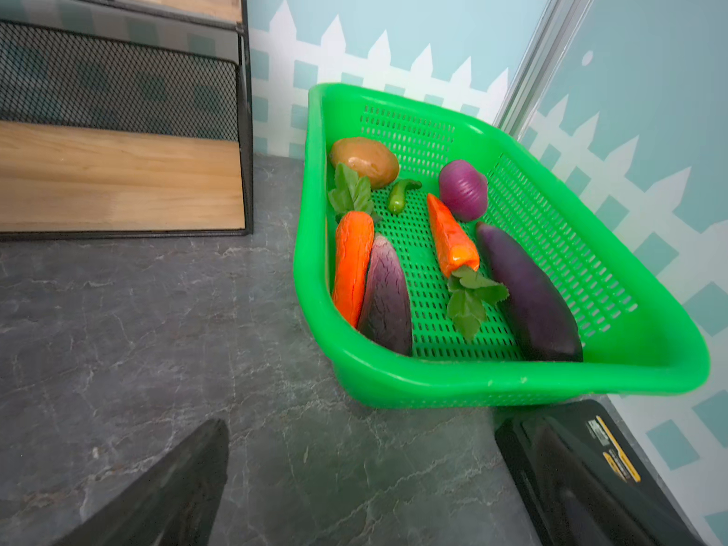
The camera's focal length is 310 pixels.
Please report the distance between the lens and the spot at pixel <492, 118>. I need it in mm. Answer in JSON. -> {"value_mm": 468}
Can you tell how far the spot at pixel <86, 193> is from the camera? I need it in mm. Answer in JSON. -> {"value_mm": 277}
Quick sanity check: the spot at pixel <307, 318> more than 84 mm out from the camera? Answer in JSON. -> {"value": true}
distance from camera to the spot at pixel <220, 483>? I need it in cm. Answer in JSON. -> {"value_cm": 9.6}
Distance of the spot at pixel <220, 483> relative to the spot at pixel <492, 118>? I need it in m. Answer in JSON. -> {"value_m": 0.526}
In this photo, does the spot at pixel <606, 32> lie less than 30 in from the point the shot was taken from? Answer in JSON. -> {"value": true}
